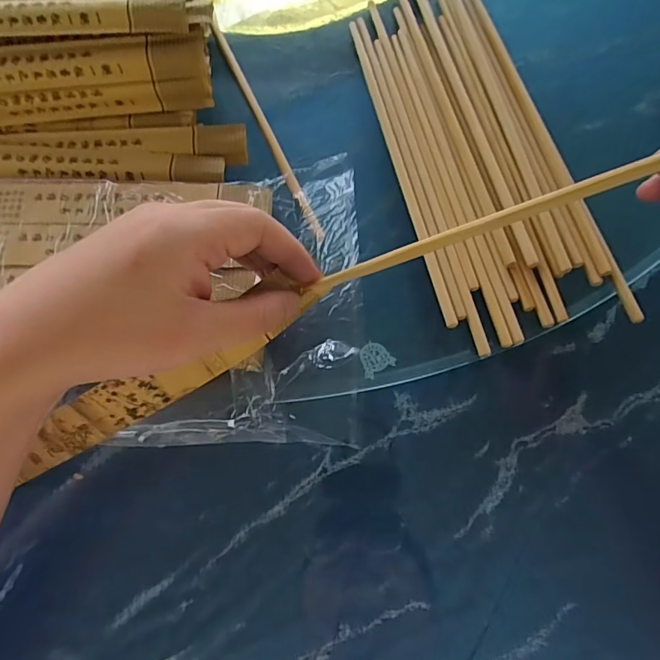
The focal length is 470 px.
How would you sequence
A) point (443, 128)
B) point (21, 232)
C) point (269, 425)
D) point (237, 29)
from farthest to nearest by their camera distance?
point (237, 29) > point (443, 128) > point (21, 232) > point (269, 425)

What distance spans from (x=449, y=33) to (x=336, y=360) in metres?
0.28

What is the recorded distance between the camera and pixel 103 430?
0.27 meters

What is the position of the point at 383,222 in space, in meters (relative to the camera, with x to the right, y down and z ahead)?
(0.041, -0.083, 0.363)

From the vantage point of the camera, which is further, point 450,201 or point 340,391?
point 450,201

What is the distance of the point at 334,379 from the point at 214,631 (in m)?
0.17

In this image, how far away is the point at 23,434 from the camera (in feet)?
0.69

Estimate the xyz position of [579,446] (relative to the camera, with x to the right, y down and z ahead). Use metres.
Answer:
(0.169, 0.079, 0.318)

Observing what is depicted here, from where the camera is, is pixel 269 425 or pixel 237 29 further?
pixel 237 29

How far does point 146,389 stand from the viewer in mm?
262

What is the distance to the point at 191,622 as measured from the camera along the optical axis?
288mm

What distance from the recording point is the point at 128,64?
0.31 metres

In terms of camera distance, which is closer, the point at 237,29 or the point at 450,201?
the point at 450,201

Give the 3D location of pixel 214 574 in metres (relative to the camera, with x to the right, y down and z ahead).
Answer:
(-0.073, 0.155, 0.296)

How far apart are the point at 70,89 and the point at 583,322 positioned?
15.40 inches

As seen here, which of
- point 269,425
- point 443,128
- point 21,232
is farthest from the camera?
point 443,128

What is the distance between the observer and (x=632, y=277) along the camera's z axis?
1.031 ft

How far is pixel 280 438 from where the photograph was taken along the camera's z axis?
279mm

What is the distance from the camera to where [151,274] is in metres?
0.20

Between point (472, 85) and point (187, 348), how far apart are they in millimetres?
292

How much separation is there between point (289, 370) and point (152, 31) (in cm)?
23.8

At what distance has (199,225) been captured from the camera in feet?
0.67

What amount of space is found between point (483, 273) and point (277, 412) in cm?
16.1
